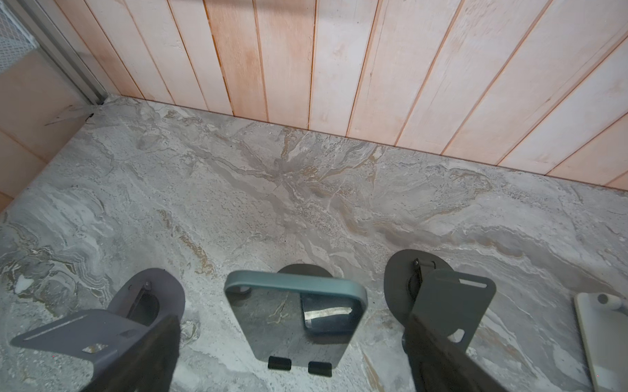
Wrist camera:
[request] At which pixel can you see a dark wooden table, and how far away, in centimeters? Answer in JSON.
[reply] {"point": null, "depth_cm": null}
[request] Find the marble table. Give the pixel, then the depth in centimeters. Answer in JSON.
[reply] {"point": [263, 192], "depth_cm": 31.8}
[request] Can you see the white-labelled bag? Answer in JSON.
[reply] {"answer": false}
